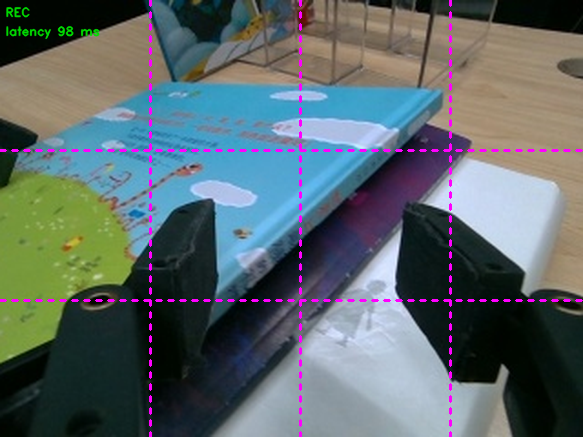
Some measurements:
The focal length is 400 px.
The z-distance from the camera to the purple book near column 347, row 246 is 0.159 metres.
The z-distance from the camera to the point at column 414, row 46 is 0.421 metres.
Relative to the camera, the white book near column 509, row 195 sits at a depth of 0.188 metres.
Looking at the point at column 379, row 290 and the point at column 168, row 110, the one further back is the point at column 168, row 110.
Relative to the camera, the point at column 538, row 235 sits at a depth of 0.171 metres.
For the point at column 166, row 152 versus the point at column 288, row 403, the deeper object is the point at column 166, row 152.
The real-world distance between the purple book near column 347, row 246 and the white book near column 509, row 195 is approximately 0.088 metres.
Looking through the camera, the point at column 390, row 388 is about 0.126 metres away.
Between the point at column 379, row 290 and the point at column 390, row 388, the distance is 0.038 metres.
